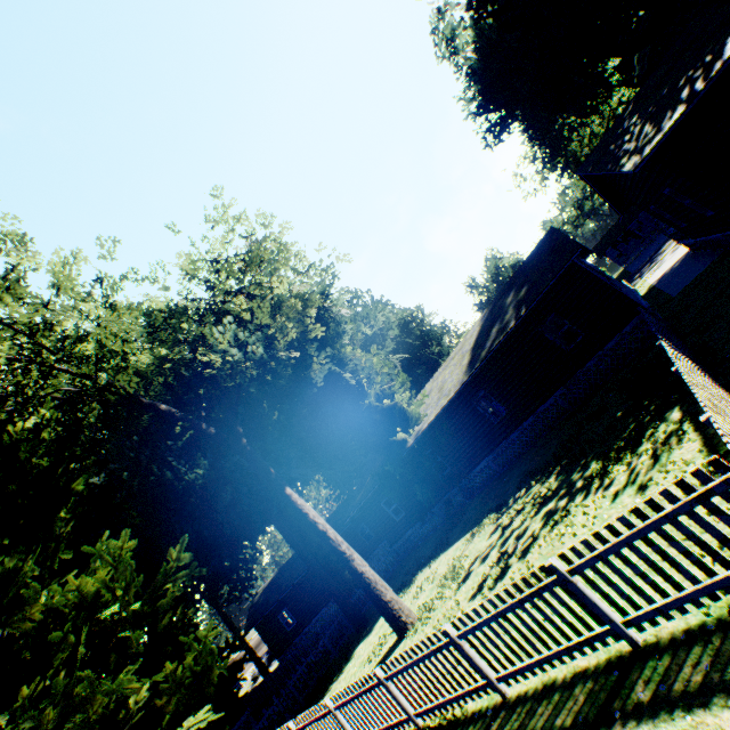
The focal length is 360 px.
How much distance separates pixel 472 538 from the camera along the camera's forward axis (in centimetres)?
1440

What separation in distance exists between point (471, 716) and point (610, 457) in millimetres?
6635

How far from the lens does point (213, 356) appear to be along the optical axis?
15508mm

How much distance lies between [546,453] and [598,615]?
11.1 metres

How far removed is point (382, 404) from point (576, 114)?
85.3ft

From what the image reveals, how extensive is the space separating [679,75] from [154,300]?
2113 centimetres

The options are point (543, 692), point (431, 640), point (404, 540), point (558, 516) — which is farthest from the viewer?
point (404, 540)

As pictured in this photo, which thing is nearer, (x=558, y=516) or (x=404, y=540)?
(x=558, y=516)

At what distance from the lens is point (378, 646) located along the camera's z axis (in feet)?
46.0

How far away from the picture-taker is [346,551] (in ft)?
43.7

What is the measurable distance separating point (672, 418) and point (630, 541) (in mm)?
5659

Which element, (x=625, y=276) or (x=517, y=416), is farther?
(x=625, y=276)

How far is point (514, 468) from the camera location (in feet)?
58.0

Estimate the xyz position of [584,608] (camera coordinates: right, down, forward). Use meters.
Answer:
(2.95, 3.27, 4.90)

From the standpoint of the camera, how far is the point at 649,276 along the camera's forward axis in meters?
30.2

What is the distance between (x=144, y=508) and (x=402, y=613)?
42.7ft

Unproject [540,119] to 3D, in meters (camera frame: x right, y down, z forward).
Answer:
(12.64, -17.75, 26.36)

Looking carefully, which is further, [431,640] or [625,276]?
[625,276]

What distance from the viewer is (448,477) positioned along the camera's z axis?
21062mm

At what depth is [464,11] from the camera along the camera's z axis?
83.3 ft

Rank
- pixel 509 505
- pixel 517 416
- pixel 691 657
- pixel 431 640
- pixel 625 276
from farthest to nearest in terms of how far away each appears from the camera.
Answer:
pixel 625 276, pixel 517 416, pixel 509 505, pixel 431 640, pixel 691 657

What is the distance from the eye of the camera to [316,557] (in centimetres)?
2305

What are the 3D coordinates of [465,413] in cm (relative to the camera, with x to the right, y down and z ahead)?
(543, 261, 1962)
